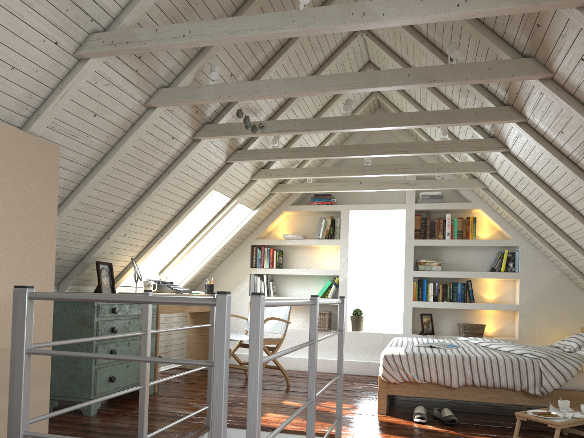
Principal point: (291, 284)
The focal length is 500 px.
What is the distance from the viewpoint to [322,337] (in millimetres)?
2325

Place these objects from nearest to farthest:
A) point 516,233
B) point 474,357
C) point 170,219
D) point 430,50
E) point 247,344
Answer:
point 430,50
point 474,357
point 170,219
point 247,344
point 516,233

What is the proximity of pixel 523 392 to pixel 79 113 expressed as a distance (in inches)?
125

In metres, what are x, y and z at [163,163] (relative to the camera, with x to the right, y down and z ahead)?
(-0.88, -0.82, 3.44)

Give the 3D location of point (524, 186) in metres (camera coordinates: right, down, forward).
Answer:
(1.78, -0.75, 3.82)

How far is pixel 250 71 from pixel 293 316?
10.2 ft

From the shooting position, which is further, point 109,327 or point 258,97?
point 109,327

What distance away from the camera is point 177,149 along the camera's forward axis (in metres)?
3.41

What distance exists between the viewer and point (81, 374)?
10.7 feet

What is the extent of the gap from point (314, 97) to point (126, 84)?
197 centimetres

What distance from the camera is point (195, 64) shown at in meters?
2.82

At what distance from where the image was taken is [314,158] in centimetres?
385

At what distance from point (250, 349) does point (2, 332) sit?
4.73 ft

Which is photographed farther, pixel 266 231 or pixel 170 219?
pixel 266 231

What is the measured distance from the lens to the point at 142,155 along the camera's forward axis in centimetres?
320

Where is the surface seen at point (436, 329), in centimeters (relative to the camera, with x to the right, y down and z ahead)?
(156, 49, 542)

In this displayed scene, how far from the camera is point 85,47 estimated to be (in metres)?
2.24

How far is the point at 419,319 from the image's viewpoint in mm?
5465

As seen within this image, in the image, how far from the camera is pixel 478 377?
11.0 feet

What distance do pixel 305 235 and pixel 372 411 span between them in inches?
106

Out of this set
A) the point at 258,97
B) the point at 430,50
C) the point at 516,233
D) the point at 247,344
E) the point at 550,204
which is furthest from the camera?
the point at 516,233

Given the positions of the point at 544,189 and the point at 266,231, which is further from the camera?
the point at 266,231

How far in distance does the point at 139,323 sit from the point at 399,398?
2165 millimetres
